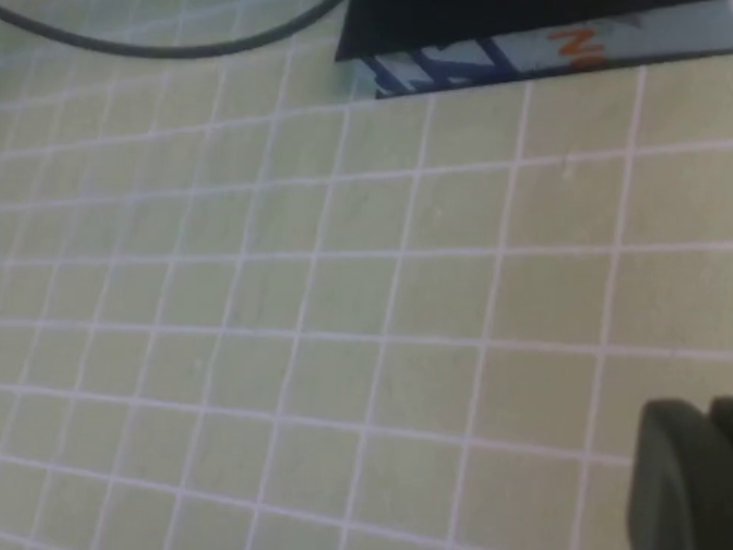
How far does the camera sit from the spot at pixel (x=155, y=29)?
54.8 cm
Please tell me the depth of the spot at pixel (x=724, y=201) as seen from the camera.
33.1 cm
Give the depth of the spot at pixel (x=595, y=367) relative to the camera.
33.7 cm
